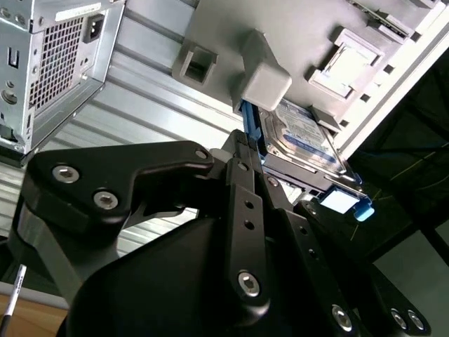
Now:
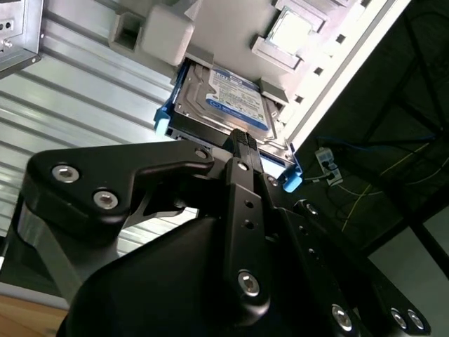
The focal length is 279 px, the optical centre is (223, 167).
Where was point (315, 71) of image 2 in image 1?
[361, 98]
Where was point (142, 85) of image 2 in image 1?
[198, 110]
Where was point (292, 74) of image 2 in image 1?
[343, 102]
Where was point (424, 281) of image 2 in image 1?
[434, 285]
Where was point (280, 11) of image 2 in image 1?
[338, 47]
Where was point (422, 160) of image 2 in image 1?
[433, 166]
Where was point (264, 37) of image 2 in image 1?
[321, 69]
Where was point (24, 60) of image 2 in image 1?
[96, 90]
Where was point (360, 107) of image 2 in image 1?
hidden
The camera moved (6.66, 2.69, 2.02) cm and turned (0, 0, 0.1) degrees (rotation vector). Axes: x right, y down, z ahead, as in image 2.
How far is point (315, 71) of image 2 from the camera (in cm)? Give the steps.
In image 1: (361, 98)
Lens distortion: small
Without the rotation = (361, 98) rotated by (0, 0, -0.1) degrees = (361, 98)
Shift in x = 361 - 315 = 46 px
Pixels from centre = 361 - 223 = 138 px
Depth = (focal length * move right - pixels from centre * move ahead) / shift = (279 * 6.66 - 138 * 2.02) / 46 = (1858.14 - 278.76) / 46 = 1579.38 / 46 = 34.3 cm
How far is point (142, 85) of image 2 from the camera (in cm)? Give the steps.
In image 1: (198, 110)
Lens distortion: small
Without the rotation = (198, 110) rotated by (0, 0, -0.1) degrees = (198, 110)
Shift in x = 198 - 142 = 56 px
Pixels from centre = 198 - 223 = -25 px
Depth = (focal length * move right - pixels from centre * move ahead) / shift = (279 * 6.66 - (-25) * 2.02) / 56 = (1858.14 - (-50.5)) / 56 = 1908.64 / 56 = 34.1 cm
